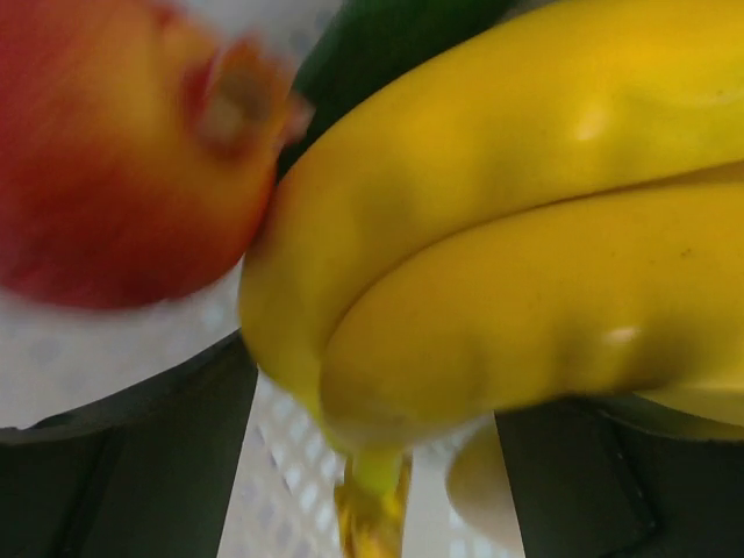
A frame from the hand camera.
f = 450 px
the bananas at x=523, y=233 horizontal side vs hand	Right.
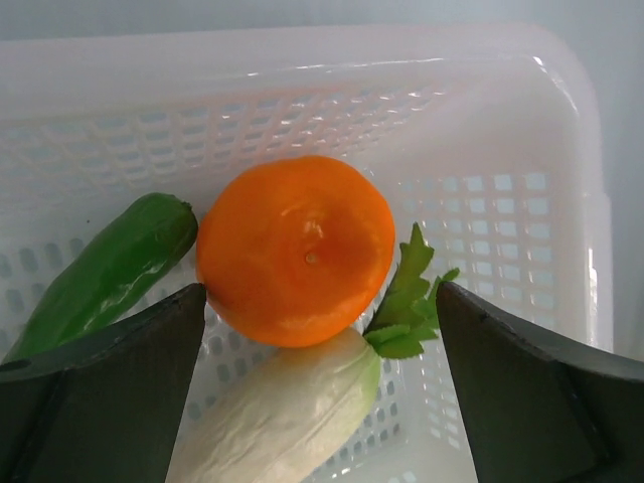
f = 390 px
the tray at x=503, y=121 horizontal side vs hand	Right.
